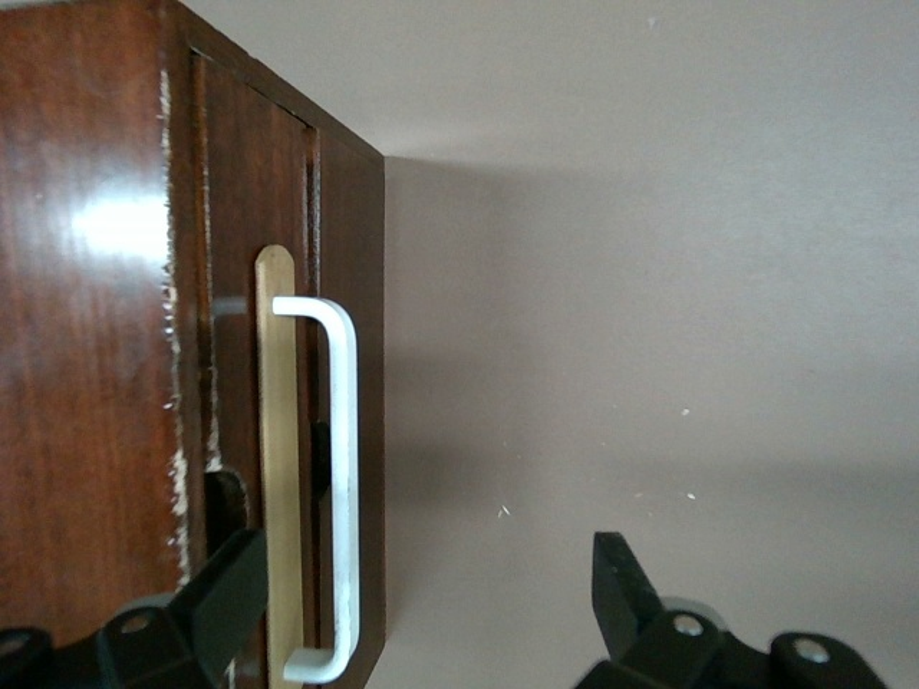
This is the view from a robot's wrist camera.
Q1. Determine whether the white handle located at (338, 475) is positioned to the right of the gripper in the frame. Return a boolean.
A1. False

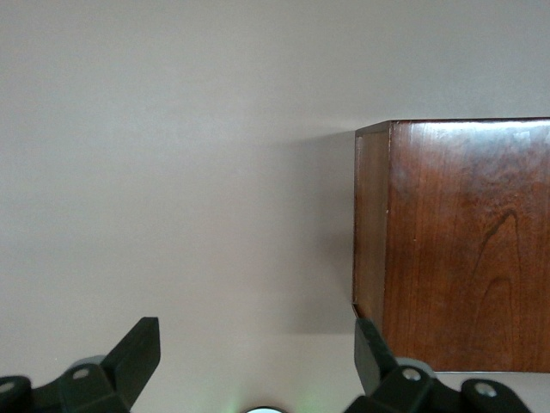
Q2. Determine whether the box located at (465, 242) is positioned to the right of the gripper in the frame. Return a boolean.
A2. True

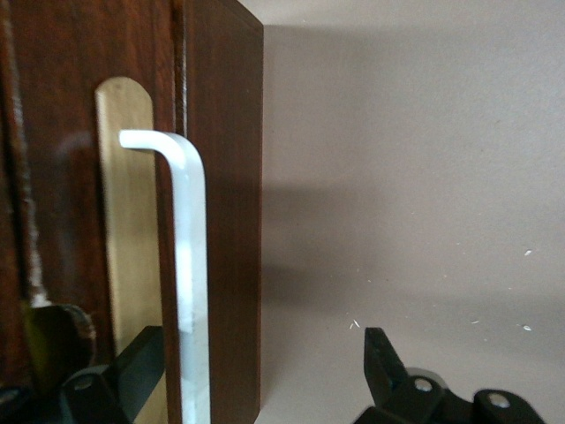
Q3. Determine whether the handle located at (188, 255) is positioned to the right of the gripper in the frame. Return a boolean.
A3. False

